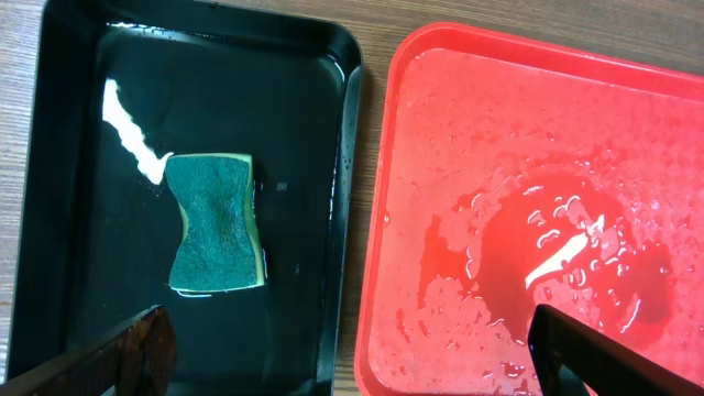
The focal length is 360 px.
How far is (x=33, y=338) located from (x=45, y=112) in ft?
0.444

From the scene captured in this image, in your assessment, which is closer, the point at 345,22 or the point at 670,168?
the point at 345,22

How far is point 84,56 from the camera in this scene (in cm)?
22.8

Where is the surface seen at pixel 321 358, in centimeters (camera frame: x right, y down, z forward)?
(-2.3, 11.7, 26.3)

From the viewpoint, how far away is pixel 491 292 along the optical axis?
288mm

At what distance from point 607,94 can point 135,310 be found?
0.408 m

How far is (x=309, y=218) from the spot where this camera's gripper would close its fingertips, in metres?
0.172

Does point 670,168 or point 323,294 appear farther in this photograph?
point 670,168

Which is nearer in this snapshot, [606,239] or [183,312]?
[183,312]

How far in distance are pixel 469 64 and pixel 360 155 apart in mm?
115

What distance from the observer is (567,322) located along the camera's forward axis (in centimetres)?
7.9

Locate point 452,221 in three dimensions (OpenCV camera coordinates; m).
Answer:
(0.078, 0.018, 0.281)

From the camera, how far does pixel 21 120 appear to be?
23.3 cm

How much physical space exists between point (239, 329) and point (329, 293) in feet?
0.227

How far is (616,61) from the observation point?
0.289 meters

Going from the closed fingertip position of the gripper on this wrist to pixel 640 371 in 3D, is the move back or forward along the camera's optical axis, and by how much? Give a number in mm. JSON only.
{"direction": "back", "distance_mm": 35}

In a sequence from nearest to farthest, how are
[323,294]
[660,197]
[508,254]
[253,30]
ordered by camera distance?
[253,30]
[323,294]
[508,254]
[660,197]

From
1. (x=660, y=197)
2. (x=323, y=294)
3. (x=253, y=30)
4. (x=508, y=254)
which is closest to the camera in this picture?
(x=253, y=30)

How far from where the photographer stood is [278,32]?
0.240 meters

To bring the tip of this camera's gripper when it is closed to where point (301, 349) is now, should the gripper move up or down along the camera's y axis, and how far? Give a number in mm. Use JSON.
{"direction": "down", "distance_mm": 77}

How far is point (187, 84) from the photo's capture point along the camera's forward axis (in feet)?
0.813

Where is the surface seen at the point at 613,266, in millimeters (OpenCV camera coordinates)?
(225, 58, 306)

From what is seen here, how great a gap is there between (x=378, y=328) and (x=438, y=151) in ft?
0.473

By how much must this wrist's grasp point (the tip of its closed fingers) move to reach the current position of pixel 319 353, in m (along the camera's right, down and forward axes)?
(-0.024, 0.081, 0.169)

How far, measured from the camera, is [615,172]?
1.001 ft

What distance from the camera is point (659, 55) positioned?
31.5 cm

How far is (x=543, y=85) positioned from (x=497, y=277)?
0.163 metres
